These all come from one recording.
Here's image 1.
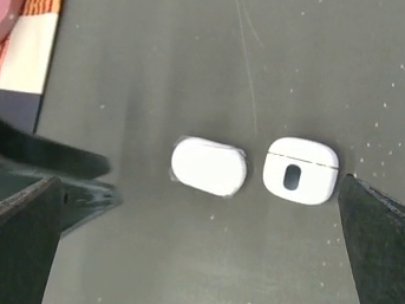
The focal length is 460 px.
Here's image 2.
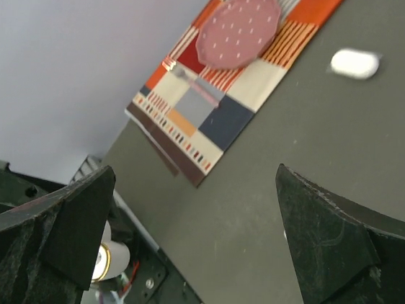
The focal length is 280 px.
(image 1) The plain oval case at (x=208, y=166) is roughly 39 mm across.
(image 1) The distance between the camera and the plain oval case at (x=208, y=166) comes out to 368 mm.
